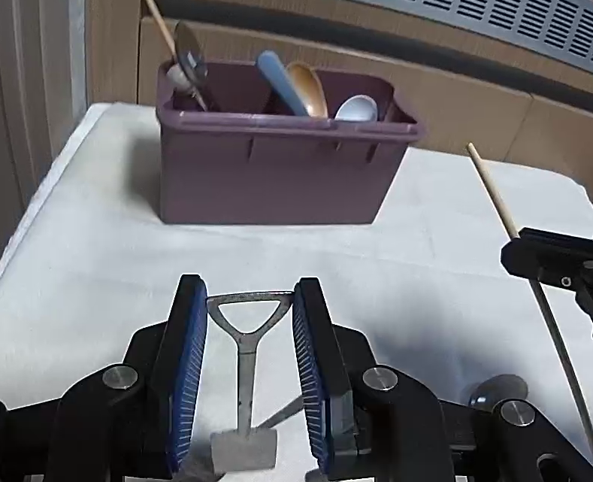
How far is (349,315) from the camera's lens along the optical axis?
0.327 meters

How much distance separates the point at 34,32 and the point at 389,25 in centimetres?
32.8

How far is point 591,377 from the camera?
12.64 inches

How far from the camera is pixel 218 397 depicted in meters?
0.261

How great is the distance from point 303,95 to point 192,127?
0.115m

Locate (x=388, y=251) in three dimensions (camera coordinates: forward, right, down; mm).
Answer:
(381, 77, 10)

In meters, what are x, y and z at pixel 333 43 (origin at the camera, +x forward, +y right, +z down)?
(0.436, 0.040, -0.196)

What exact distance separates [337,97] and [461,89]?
17.7cm

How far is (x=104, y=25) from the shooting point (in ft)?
1.327

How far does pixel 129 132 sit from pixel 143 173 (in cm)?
6.2

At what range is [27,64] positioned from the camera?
0.311 meters

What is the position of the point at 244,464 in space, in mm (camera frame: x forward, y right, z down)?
(205, -22, 109)

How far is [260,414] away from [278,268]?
0.118 meters

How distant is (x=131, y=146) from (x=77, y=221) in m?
0.108

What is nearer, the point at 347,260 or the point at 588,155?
the point at 347,260

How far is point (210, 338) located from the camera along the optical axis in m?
0.288

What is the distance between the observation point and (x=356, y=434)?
0.074 metres

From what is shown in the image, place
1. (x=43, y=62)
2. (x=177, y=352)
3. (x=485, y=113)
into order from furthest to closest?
(x=485, y=113)
(x=43, y=62)
(x=177, y=352)

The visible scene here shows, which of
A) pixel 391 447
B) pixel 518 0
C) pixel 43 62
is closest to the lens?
pixel 391 447

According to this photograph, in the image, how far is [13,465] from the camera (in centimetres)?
6.0

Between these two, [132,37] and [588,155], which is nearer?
[132,37]

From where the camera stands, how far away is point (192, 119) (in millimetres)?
273

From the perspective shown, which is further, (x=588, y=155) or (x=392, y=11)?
(x=588, y=155)
